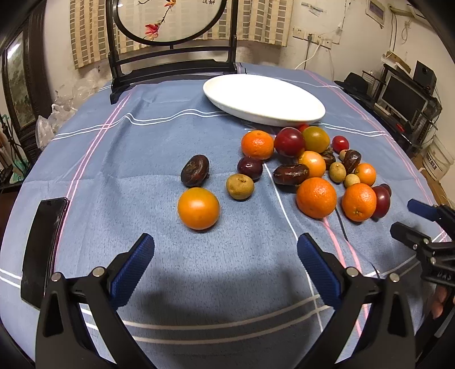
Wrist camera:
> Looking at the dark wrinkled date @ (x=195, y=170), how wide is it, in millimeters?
39 mm
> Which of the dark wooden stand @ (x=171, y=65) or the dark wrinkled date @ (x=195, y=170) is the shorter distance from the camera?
the dark wrinkled date
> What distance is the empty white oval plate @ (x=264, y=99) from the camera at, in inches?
13.6 in
